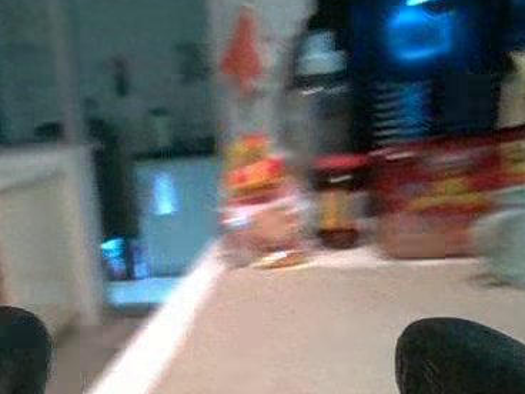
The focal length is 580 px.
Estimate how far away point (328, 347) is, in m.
0.465
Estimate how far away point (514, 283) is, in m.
0.534
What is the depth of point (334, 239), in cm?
71.6
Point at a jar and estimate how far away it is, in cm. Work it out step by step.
Pixel: (340, 173)
Endpoints: (341, 154), (341, 247)
Apparent span = 247 - 154 = 93 px
Real span ~ 11.3 cm
Distance = focal length * real span / apparent span = 580 * 11.3 / 93 = 70.5 cm
